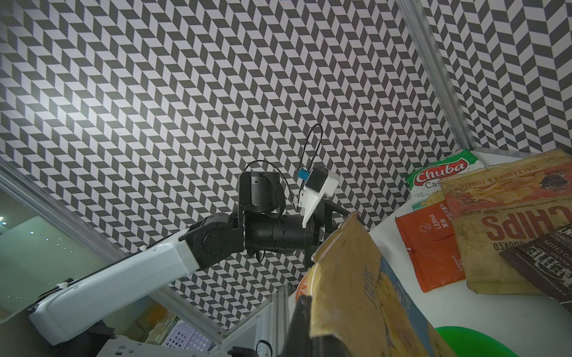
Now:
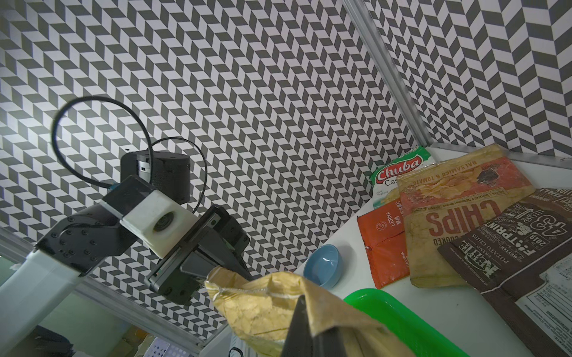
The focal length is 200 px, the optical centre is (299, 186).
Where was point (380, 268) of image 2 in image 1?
[426, 270]
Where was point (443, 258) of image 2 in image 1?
[505, 264]
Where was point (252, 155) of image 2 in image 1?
[291, 148]
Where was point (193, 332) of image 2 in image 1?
[216, 320]
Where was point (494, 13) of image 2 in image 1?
out of view
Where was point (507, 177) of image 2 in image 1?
out of view
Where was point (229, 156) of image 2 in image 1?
[268, 148]
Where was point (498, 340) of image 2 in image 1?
out of view
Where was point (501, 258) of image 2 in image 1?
out of view
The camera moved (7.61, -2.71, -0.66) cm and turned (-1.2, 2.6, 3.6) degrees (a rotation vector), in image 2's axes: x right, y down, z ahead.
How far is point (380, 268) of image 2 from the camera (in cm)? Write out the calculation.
Match in image 1: (426, 270)
Lens distortion: small, but non-square pixels can throw off triangulation
Depth by eye: about 41.7 cm
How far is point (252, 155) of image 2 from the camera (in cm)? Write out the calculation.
Match in image 1: (291, 148)
Lens distortion: small
Corrected for the turn = (291, 148) rotated by (1.2, -2.6, -3.6) degrees = (279, 144)
Shift in x = 279 - 252 = 27 px
Pixels from centre = 279 - 299 = -20 px
Depth = (focal length * move right - pixels from centre * move ahead) / shift = (200 * 7.61 - (-20) * (-0.66)) / 27 = (1522 - 13.2) / 27 = 1508.8 / 27 = 55.9 cm
